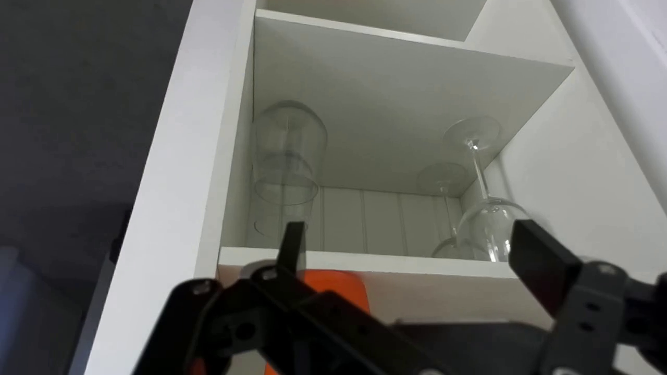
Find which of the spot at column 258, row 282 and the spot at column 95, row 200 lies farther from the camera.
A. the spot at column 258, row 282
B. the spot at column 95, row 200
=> B
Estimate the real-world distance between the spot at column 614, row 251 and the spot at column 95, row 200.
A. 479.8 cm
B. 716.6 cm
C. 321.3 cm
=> C
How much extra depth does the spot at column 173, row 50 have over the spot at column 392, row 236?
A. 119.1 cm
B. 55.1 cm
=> A
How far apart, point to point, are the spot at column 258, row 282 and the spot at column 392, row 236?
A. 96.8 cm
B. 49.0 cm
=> B
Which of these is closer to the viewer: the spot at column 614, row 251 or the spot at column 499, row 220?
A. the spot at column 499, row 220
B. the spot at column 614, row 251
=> B
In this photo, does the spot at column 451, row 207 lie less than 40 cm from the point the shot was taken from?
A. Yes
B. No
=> B
